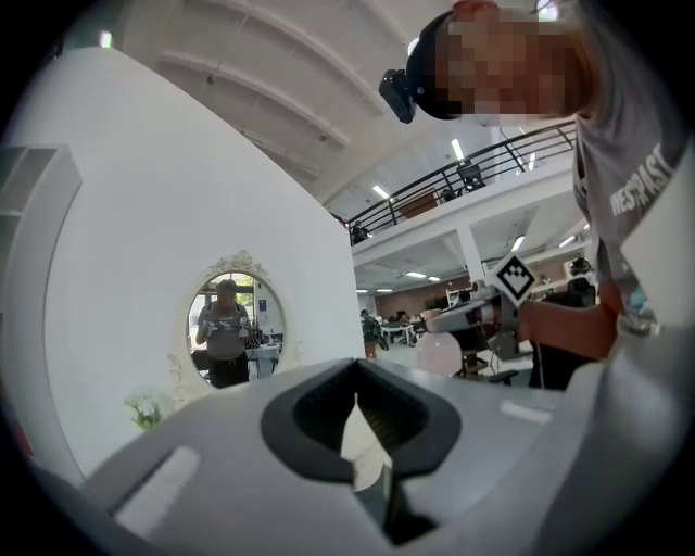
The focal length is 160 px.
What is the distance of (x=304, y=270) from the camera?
1.02m

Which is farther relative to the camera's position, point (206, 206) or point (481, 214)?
point (481, 214)

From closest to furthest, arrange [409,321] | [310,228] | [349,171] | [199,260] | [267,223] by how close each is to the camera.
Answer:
[199,260], [267,223], [310,228], [349,171], [409,321]

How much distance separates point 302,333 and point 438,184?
13.242 feet

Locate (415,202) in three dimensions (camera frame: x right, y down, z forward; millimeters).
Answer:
(1428, -1658, 3227)

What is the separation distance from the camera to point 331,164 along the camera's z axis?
452.8 centimetres

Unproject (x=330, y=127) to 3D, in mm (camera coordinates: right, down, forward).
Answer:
(-504, -4070, 3460)

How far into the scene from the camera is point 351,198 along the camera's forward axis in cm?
517.4

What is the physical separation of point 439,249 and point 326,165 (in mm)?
4227

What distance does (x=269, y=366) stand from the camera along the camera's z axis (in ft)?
2.38

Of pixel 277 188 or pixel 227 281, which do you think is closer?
pixel 227 281

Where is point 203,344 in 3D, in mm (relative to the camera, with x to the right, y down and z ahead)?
(-616, 279, 529)

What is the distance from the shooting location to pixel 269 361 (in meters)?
0.73

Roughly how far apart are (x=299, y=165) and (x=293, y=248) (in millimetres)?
4735

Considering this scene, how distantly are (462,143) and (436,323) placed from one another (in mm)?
6074

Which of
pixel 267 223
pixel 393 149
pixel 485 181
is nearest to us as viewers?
pixel 267 223

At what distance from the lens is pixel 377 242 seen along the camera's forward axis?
352.9cm

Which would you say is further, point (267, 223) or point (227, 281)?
point (267, 223)

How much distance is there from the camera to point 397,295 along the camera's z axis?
6793 millimetres

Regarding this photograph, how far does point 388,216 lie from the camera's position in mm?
3684

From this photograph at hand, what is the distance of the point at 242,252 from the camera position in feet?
2.39

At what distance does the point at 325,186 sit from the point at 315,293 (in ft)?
15.64

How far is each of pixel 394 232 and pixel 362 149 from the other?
2832 millimetres
